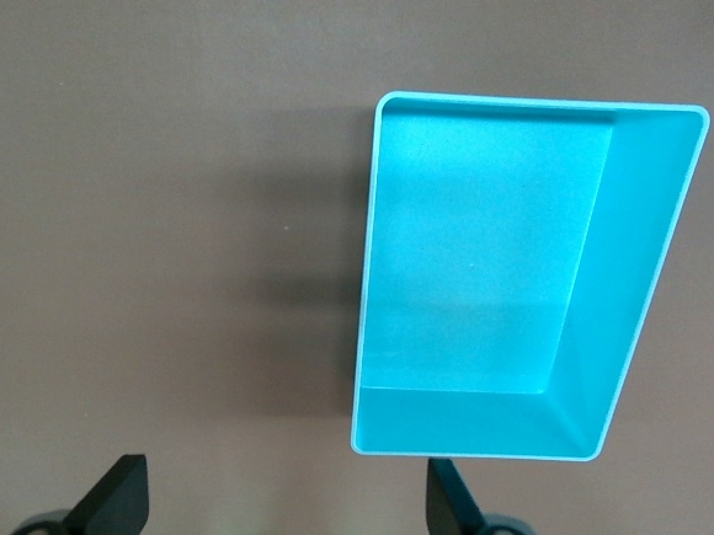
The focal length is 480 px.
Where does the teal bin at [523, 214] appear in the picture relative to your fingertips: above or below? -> Above.
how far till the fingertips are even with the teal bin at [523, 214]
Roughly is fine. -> 31 cm.
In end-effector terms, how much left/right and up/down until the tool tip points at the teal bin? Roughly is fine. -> Right: 21 cm / up: 10 cm.
